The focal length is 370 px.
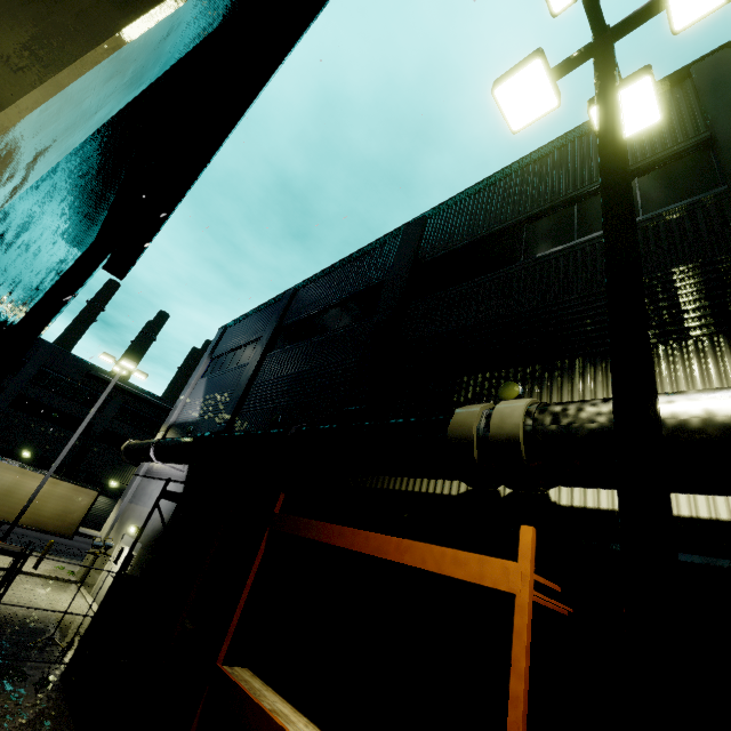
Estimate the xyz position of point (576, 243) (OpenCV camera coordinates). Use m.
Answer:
(4.42, -2.55, 7.67)

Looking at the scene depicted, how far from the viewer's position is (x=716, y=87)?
23.3ft

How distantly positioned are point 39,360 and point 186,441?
36.0 metres

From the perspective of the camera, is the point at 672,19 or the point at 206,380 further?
the point at 206,380

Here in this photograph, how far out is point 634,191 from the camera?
297 inches

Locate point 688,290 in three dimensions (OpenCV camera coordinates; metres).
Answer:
(4.98, -1.15, 5.64)

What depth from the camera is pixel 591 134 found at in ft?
30.5

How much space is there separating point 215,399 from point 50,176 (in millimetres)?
14386

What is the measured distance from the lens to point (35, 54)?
2.08m

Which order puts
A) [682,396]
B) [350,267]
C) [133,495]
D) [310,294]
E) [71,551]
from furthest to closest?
[71,551]
[133,495]
[310,294]
[350,267]
[682,396]

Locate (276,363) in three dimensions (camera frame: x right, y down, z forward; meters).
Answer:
(-3.66, -0.07, 15.12)

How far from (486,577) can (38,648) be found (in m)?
12.7

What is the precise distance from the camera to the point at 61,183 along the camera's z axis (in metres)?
5.12

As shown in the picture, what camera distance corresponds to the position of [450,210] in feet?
39.7

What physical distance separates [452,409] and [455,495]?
5.79ft

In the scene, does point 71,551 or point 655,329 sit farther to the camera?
point 71,551

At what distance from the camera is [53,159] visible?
2748mm

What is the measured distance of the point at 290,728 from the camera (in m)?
4.27

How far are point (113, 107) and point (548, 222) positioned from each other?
8755 millimetres

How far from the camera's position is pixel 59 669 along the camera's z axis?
29.3ft

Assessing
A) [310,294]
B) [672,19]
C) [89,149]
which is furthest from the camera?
[310,294]

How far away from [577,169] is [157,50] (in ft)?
30.5

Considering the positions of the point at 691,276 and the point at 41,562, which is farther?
the point at 41,562
